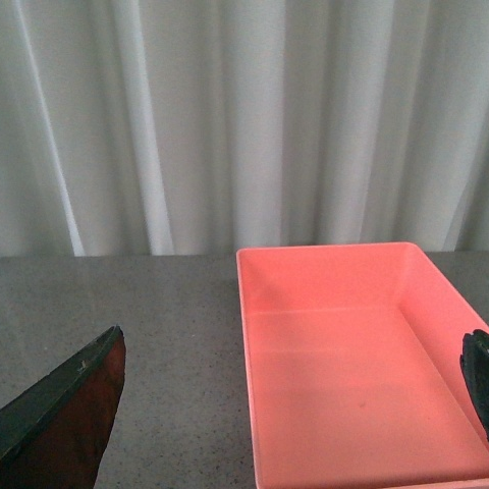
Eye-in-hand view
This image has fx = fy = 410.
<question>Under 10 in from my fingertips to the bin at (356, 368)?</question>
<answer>no</answer>
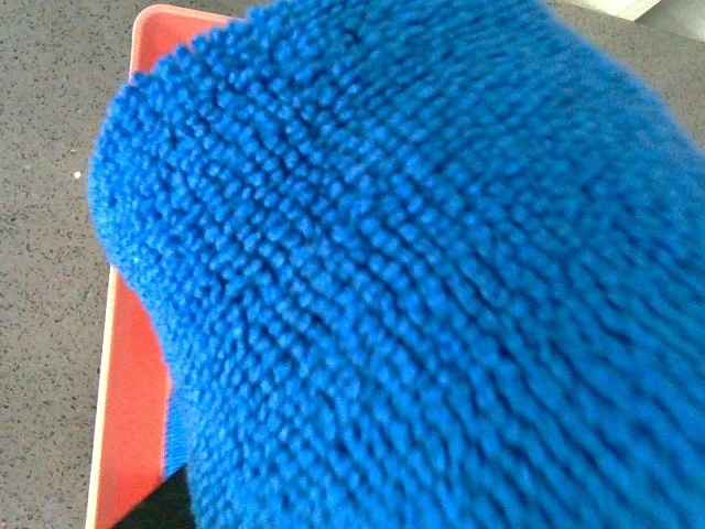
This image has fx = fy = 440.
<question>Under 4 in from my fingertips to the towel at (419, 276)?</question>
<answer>yes</answer>
